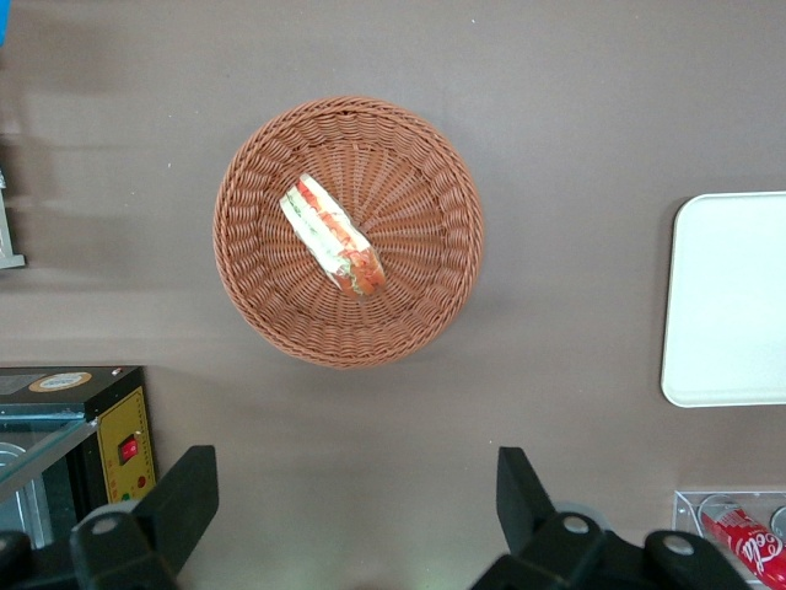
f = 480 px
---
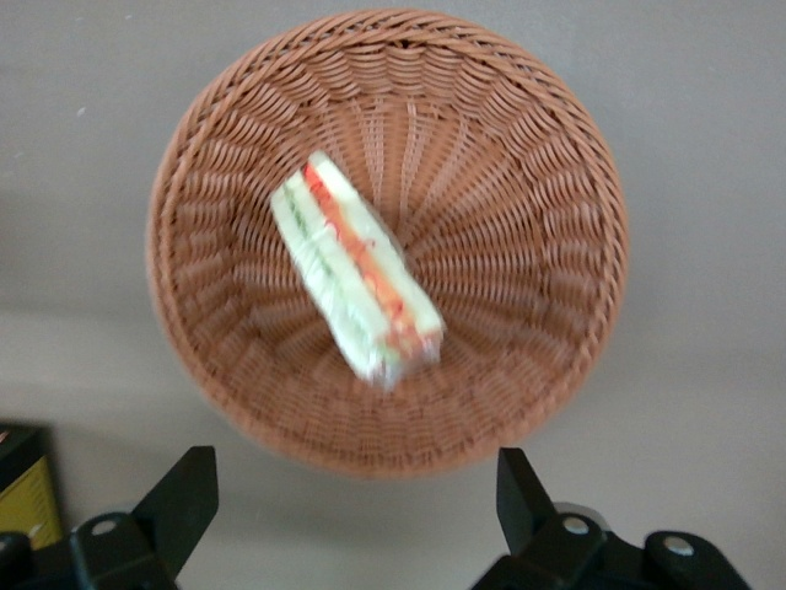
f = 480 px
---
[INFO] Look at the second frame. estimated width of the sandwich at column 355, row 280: 5 centimetres.
